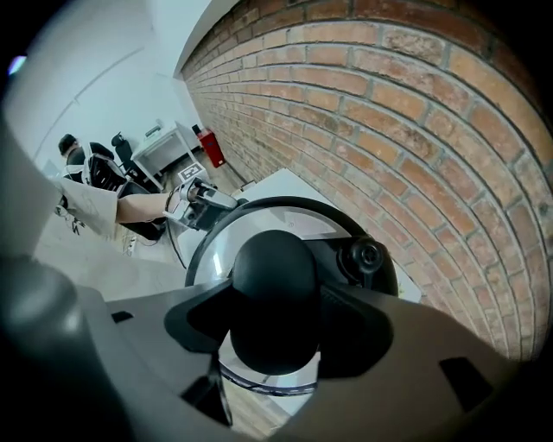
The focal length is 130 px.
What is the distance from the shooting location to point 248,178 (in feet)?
4.341

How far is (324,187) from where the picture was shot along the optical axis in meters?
0.475

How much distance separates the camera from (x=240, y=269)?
0.095 metres

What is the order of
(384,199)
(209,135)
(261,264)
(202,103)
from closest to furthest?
1. (261,264)
2. (384,199)
3. (202,103)
4. (209,135)

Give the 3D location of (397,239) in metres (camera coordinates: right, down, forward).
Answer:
(0.363, 0.068, 0.306)

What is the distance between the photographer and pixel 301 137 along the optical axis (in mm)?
417

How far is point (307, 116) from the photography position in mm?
338

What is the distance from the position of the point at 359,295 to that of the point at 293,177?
0.559 m

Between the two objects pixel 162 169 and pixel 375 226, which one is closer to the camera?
pixel 375 226

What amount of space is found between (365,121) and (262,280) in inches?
13.97

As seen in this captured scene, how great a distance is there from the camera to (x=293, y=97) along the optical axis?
1.064 ft

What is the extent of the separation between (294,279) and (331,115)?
0.384 metres

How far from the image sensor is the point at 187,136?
1898 mm

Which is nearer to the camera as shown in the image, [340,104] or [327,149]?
[340,104]

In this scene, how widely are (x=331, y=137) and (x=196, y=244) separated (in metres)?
0.593

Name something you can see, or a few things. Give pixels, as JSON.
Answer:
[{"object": "small black valve", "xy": [368, 256]}]

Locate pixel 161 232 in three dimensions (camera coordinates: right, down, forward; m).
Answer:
(-1.500, 0.207, 1.377)

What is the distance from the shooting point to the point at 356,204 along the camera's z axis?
0.385m
